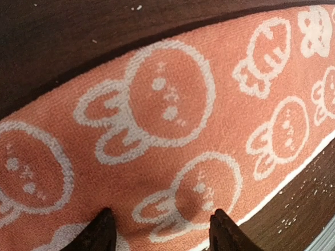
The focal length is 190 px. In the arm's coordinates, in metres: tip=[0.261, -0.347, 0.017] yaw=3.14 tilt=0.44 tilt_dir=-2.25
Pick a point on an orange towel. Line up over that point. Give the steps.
Orange towel: at (167, 136)
Where the gripper would land: (160, 216)
Gap right in the image ≈ 0.002 m
Gap up in the image ≈ 0.044 m
Image right, in the arm's axes = (cos(yaw), sin(yaw)) = (cos(3.14), sin(3.14)) = (-1.000, 0.002)
Image up, in the arm's axes = (-sin(yaw), cos(yaw)) = (-0.002, -1.000)
Move = gap right × image right + gap up × image up = 0.002 × (-1.000, 0.002) + 0.044 × (-0.002, -1.000) = (-0.002, -0.044) m
Target = tip + move = (0.261, -0.347) + (-0.002, -0.044) = (0.259, -0.391) m
Length of the move = √((-0.002)² + (-0.044)²) = 0.044 m
Lined up before the move (within 0.02 m)? 0.044 ≥ 0.02, so no
